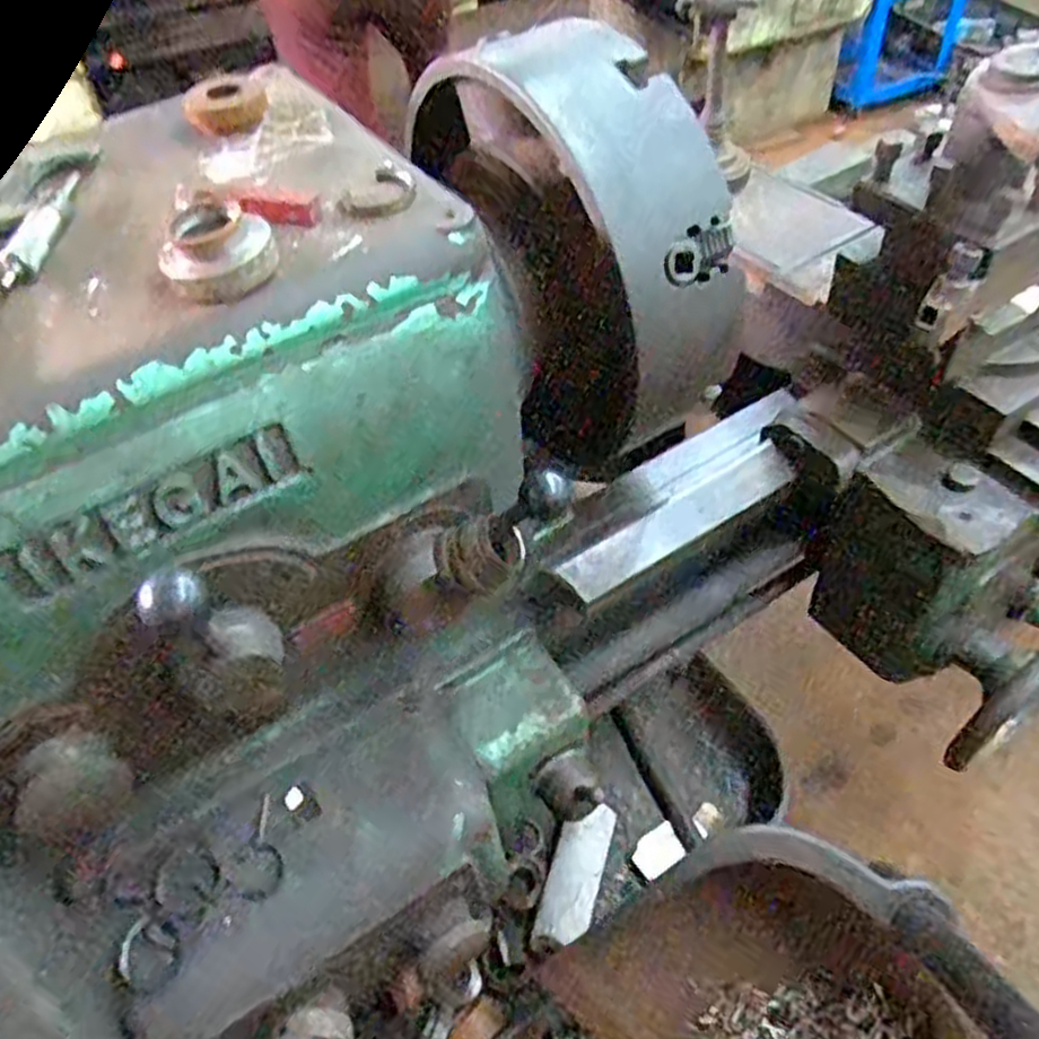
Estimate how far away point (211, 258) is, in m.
0.421
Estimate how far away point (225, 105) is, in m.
0.546
